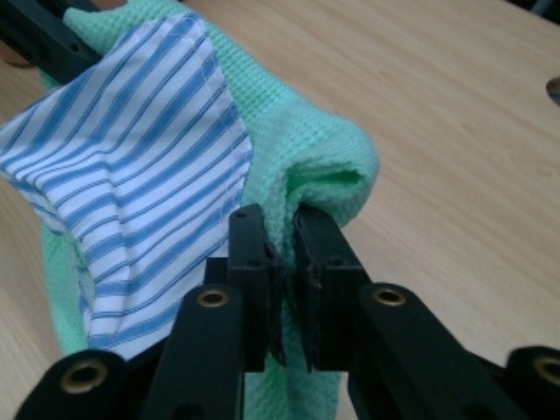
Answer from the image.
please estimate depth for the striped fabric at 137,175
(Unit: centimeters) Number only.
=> 12.7
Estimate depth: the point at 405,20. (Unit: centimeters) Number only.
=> 35.8
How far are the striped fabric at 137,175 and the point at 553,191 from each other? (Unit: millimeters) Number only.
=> 268
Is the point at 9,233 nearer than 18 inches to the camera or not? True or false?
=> true
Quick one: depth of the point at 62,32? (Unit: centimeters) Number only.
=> 13.1
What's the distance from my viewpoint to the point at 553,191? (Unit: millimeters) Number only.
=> 267
